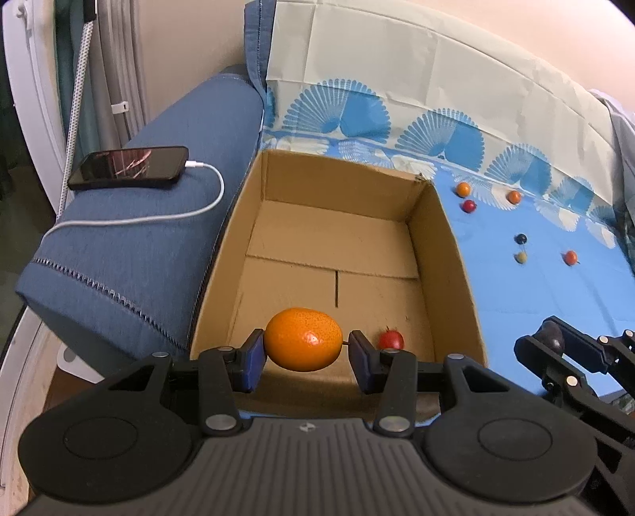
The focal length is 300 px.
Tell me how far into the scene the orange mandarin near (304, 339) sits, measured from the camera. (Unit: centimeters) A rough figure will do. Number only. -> 13
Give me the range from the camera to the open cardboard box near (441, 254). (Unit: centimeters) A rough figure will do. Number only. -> 38
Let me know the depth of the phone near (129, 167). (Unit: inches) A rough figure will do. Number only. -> 12
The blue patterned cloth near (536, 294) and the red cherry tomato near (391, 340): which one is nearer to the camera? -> red cherry tomato
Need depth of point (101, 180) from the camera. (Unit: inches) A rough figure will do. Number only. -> 11
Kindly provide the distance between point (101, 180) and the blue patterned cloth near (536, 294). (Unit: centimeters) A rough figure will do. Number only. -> 77
